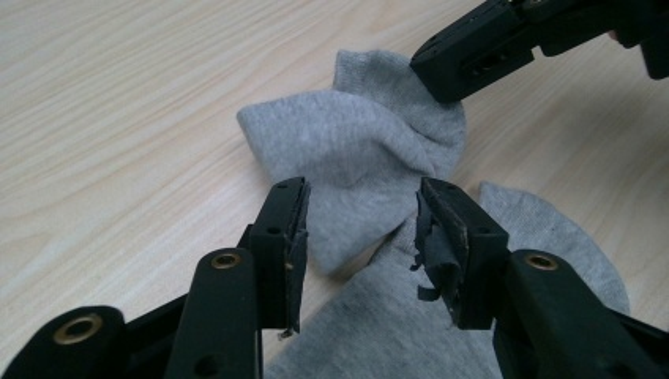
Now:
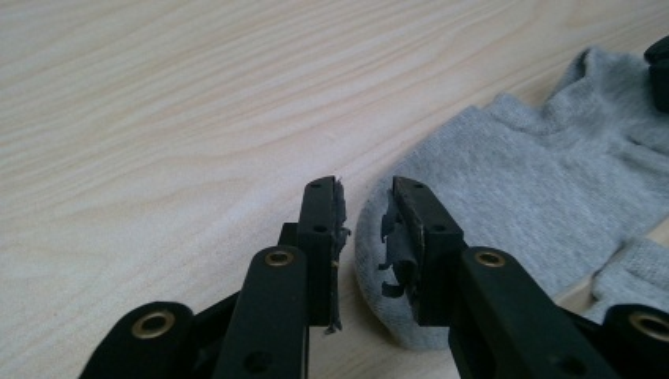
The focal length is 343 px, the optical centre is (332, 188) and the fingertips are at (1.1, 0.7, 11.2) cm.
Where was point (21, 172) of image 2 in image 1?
out of view
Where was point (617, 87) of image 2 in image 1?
[390, 79]
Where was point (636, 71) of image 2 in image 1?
[394, 66]
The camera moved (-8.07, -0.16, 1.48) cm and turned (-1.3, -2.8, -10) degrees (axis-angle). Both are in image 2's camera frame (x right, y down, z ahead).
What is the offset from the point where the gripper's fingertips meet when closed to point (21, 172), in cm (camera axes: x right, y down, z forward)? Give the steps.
Match in image 1: out of view, so can't triangulate
Depth by eye ~ 13.5 cm
Right of the camera ~ -12.4 cm
Down from the camera ~ -0.6 cm
Offset = (right, down, depth) - fingertips = (-12.4, -0.6, 13.5) - (1.1, 0.7, 11.2) = (-13.5, -1.3, 2.3) cm
Would the fingertips close on that exact spot? no
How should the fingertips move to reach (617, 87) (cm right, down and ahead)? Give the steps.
Match in image 1: (390, 79)
Lens distortion: small
Without the rotation = (390, 79) rotated by (1.3, 2.8, 10) degrees = (427, 83)
Shift in x = 427 - 617 = -190 px
Pixels from centre = 427 - 332 = 95 px
Depth = (focal length * move right - pixels from centre * move ahead) / shift = (343 * (-8.07) - 95 * 1.48) / (-190) = (-2768.01 - 140.6) / (-190) = -2908.61 / (-190) = 15.3 cm
Right of the camera ~ 12.9 cm
Down from the camera ~ -4.6 cm
Offset = (right, down, depth) - fingertips = (12.9, -4.6, 15.3) - (1.1, 0.7, 11.2) = (11.8, -5.3, 4.1) cm
Would the fingertips close on that exact spot? no
